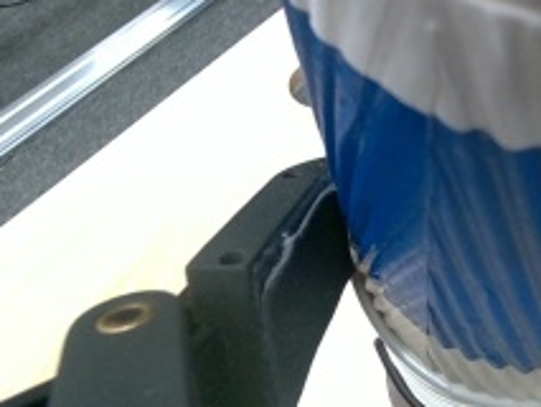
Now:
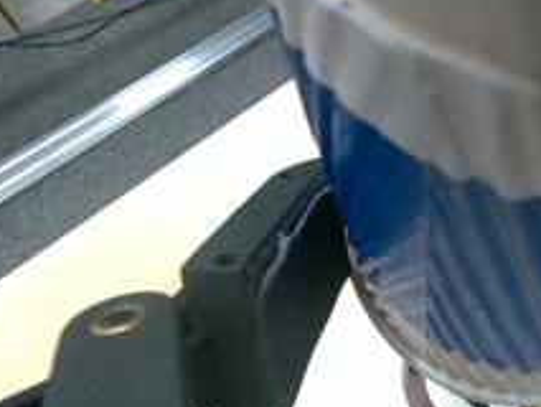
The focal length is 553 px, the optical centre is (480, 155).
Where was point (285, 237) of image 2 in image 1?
on the gripper
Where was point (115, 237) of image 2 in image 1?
[47, 237]
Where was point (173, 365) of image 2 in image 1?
on the gripper
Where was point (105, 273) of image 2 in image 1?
[37, 280]
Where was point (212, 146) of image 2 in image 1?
[154, 121]
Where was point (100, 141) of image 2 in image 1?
[68, 109]
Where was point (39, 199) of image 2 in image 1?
[9, 175]
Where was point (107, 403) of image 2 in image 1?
on the gripper
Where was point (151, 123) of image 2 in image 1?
[120, 86]
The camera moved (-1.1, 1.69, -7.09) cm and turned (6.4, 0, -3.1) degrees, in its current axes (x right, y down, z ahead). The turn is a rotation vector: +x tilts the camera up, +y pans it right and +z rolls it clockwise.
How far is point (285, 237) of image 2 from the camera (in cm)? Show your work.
In image 1: it moves with the camera, so can't triangulate
Estimated depth ~ 7.4 cm
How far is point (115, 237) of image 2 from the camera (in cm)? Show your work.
In image 1: (47, 237)
Lens distortion: too large to triangulate
Estimated depth ~ 45.3 cm
